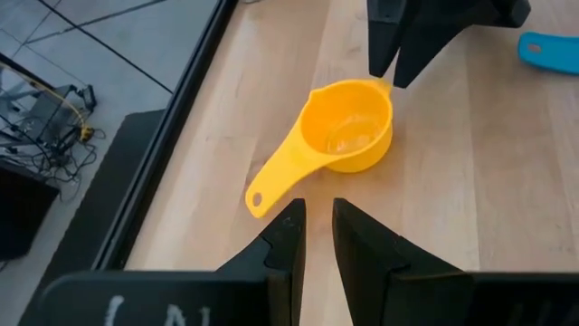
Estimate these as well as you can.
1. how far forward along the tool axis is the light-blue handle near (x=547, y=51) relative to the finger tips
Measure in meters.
0.133
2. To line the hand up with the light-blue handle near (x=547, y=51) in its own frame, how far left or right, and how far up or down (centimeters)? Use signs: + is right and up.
17.7, 6.2
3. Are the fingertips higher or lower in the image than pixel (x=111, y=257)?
Higher.
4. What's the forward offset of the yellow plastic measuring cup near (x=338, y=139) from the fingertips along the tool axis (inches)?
5.9
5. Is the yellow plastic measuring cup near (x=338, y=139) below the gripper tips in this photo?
No.
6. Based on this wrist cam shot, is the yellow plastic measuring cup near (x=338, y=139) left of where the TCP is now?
No.
